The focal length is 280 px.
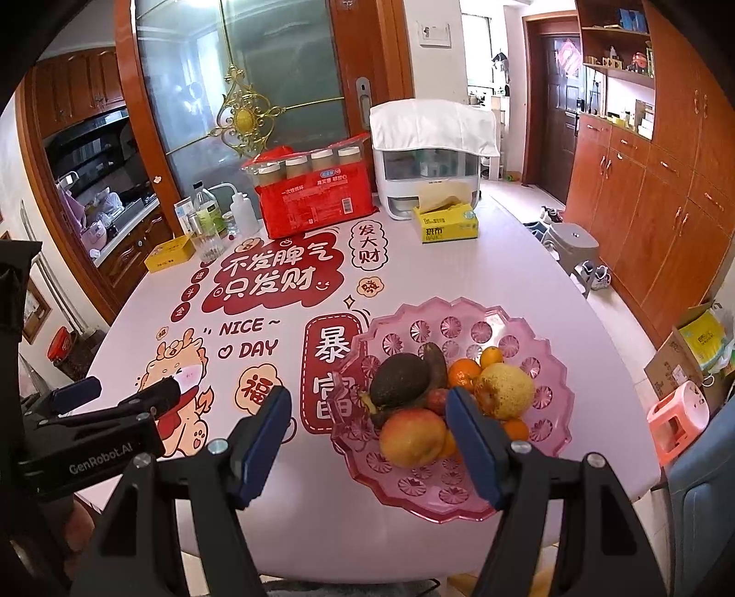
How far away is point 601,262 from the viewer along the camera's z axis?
4.672ft

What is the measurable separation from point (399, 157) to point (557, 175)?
2.805 m

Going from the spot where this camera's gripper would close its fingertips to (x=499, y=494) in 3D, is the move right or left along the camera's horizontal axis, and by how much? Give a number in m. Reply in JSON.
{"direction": "right", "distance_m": 0.037}

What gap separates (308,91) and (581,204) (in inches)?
79.11

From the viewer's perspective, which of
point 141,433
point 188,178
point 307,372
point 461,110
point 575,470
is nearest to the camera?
point 575,470

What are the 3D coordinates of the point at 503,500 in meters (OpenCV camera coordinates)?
(0.039, 0.054, 0.062)

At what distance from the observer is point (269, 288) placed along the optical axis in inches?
21.62

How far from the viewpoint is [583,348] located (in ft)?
1.163

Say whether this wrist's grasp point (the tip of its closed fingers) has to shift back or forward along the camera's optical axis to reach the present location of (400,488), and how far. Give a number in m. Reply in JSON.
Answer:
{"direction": "forward", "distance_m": 0.095}

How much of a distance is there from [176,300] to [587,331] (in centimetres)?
87.9

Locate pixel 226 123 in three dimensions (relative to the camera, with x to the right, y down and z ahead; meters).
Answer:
(-0.420, -0.568, 0.606)

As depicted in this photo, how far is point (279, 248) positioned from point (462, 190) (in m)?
0.457

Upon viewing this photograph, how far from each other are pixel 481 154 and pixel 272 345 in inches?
23.27

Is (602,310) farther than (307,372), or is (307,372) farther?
(602,310)

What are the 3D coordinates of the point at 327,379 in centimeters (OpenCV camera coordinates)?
(-5.7, 8.9, 38.5)

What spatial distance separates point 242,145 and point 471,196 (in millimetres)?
658

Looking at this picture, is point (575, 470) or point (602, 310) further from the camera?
point (602, 310)

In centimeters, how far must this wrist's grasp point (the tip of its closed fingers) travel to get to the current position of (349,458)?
14.7

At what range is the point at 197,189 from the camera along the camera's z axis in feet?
2.107

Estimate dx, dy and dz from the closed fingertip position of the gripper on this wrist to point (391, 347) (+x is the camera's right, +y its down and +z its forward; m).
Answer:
(0.028, 0.004, 0.230)

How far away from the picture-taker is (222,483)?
0.207 ft

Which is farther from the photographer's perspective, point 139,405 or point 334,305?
point 334,305

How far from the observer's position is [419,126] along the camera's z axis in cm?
49.5

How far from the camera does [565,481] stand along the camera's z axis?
0.200 ft

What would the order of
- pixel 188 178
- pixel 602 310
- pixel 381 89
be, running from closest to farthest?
pixel 381 89, pixel 188 178, pixel 602 310

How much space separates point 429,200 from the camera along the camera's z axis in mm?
563

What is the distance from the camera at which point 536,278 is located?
18.83 inches
